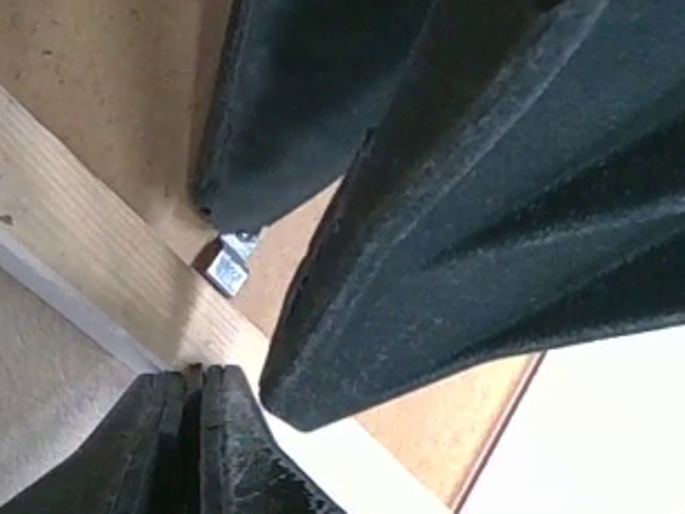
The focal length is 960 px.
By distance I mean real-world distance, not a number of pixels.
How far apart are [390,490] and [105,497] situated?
11.3cm

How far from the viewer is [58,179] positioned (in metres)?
0.125

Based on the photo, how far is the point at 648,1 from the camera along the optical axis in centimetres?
8.5

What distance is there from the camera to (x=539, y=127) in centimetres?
9.3

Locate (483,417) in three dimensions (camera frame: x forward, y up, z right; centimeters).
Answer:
(22.4, -3.6, 3.1)

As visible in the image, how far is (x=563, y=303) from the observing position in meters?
0.119

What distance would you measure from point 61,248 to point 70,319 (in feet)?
0.056

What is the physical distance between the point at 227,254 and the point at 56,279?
37 mm

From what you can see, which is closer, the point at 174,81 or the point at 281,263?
the point at 174,81

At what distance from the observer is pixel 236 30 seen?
0.126 metres

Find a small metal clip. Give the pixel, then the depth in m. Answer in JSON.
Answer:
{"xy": [232, 268], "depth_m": 0.160}

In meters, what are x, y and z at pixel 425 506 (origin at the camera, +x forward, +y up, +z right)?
(0.206, -0.052, 0.017)

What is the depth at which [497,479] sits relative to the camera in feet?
0.763

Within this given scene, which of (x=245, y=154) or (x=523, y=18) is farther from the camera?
(x=245, y=154)

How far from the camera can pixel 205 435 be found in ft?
0.370

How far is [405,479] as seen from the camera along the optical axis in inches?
7.82

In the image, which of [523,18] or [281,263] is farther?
[281,263]

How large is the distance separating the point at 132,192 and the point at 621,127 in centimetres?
7.6
